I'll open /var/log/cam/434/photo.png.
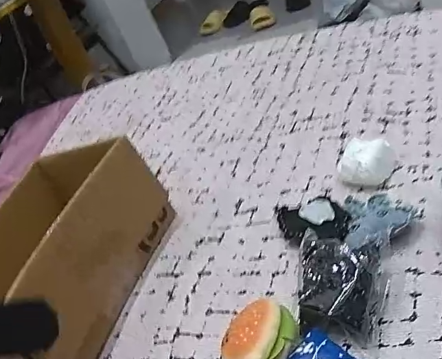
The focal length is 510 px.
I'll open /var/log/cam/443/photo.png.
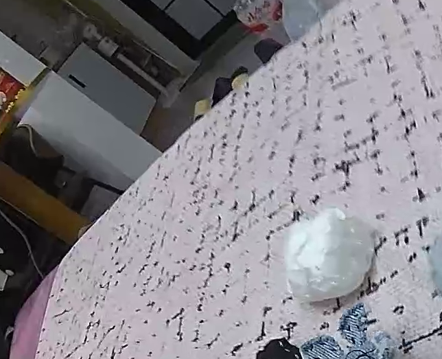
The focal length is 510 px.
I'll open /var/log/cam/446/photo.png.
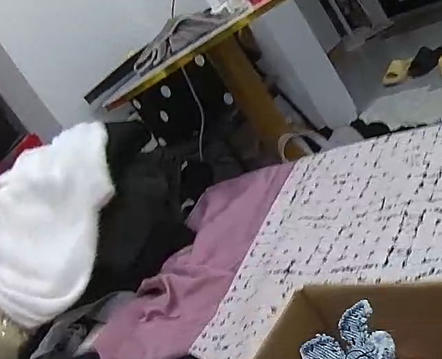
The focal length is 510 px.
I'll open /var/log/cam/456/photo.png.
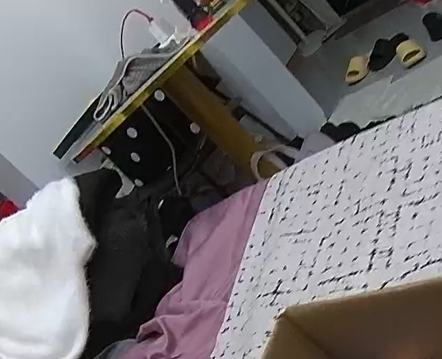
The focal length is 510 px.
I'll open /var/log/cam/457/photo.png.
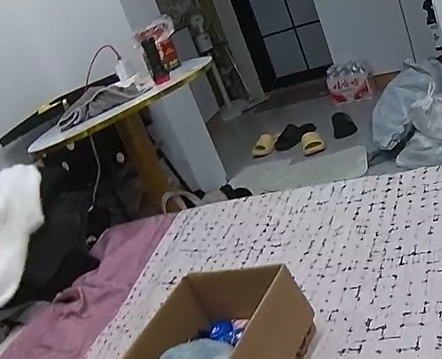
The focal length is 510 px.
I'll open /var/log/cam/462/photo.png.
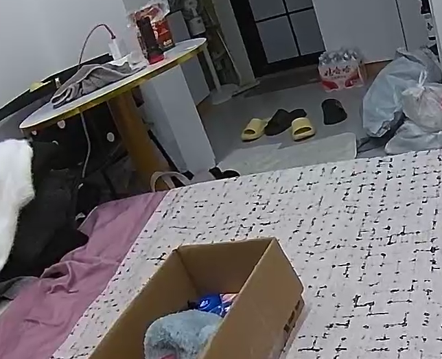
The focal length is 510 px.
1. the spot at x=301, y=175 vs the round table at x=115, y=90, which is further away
round table at x=115, y=90
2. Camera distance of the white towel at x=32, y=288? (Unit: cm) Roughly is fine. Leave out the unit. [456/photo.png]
82
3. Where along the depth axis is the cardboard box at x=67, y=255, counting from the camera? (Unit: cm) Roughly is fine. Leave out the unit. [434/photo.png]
38
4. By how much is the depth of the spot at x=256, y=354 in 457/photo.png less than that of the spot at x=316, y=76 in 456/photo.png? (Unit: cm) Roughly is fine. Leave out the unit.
223
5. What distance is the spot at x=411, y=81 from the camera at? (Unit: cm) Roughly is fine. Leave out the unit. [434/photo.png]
54
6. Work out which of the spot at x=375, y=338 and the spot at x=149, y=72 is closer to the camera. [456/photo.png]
spot at x=375, y=338
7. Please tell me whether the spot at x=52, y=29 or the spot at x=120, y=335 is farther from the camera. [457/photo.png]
spot at x=52, y=29
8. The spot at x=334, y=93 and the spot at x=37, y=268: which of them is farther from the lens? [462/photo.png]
spot at x=334, y=93
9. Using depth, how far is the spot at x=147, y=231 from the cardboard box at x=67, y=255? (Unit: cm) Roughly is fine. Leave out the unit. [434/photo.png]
9
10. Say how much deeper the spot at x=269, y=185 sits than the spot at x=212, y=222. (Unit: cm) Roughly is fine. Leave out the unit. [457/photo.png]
120
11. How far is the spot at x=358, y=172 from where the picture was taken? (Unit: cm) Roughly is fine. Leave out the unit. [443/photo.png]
29
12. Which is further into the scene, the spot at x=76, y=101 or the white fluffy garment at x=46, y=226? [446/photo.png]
spot at x=76, y=101
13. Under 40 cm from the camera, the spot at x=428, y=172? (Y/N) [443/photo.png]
Y.
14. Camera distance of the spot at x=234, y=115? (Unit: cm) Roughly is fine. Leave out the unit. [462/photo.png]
316
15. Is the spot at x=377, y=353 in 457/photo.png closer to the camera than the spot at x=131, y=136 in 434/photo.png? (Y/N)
Y.
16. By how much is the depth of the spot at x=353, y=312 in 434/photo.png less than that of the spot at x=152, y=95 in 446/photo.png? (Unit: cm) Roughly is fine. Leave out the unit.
136
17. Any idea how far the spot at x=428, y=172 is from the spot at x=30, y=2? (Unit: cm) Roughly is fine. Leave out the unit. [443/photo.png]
352
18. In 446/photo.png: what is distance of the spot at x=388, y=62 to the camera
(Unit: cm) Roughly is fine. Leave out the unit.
249
